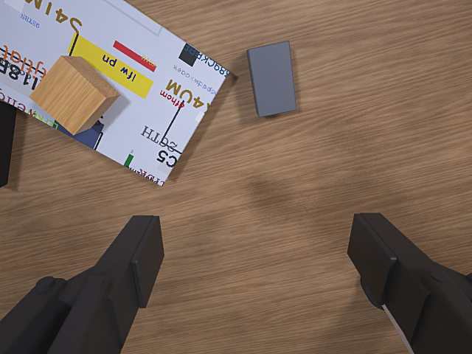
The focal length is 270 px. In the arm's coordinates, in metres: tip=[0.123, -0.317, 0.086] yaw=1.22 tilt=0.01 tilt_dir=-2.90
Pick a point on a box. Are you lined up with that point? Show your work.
Box: pixel (127, 61)
Where the gripper would land: (244, 140)
Offset right in the picture ≈ -0.102 m
Offset up in the picture ≈ 0.077 m
Picture right, in the arm's axes = (cos(yaw), sin(yaw)) = (cos(1.22), sin(1.22)) = (0.344, 0.939)
Picture up, in the arm's axes = (-sin(yaw), cos(yaw)) = (-0.939, 0.344)
Move = offset right * picture right + offset up * picture up = -0.102 * (0.344, 0.939) + 0.077 * (-0.939, 0.344) = (-0.107, -0.069) m
Goal = tip + move = (0.123, -0.317) + (-0.107, -0.069) = (0.016, -0.386) m
Distance to move = sqrt((-0.107)^2 + (-0.069)^2) = 0.127 m
Lined up (within 0.02 m)? 0.127 >= 0.02, so no
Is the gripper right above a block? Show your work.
Block: pixel (272, 79)
Where the gripper would land: (244, 140)
Offset right in the picture ≈ 0.022 m
Offset up in the picture ≈ 0.062 m
Picture right, in the arm's axes = (cos(yaw), sin(yaw)) = (cos(1.22), sin(1.22)) = (0.344, 0.939)
Picture up, in the arm's axes = (-sin(yaw), cos(yaw)) = (-0.939, 0.344)
Move = offset right * picture right + offset up * picture up = 0.022 * (0.344, 0.939) + 0.062 * (-0.939, 0.344) = (-0.051, 0.042) m
Goal = tip + move = (0.123, -0.317) + (-0.051, 0.042) = (0.072, -0.275) m
Distance to move = sqrt((-0.051)^2 + 0.042^2) = 0.066 m
Lined up (within 0.02 m)? 0.066 >= 0.02, so no
